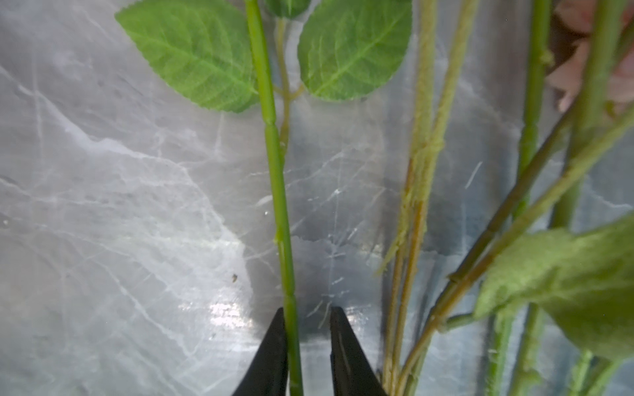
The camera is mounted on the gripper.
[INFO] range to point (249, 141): 3 in.
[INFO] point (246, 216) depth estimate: 4 in.
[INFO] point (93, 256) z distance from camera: 4 in.
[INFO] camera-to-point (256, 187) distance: 4 in.
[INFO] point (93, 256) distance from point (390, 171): 5 in.
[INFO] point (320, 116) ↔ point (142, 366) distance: 5 in.
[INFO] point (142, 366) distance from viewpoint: 4 in.
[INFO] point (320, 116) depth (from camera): 3 in.
